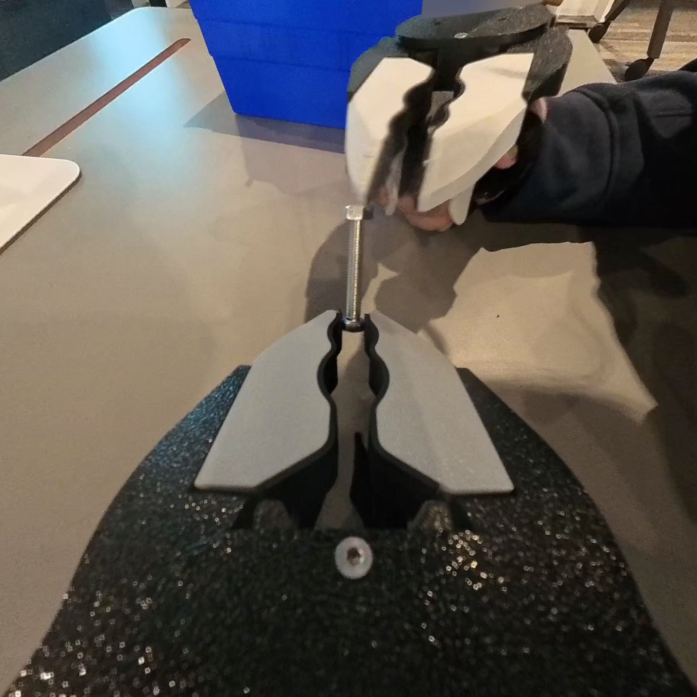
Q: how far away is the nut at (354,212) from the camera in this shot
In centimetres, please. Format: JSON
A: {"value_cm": 11}
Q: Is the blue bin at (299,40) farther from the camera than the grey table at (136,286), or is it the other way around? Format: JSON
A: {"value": "blue bin"}
